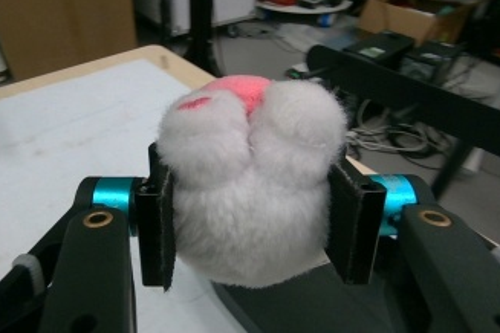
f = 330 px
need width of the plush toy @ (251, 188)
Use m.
0.042
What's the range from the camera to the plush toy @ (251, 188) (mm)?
84
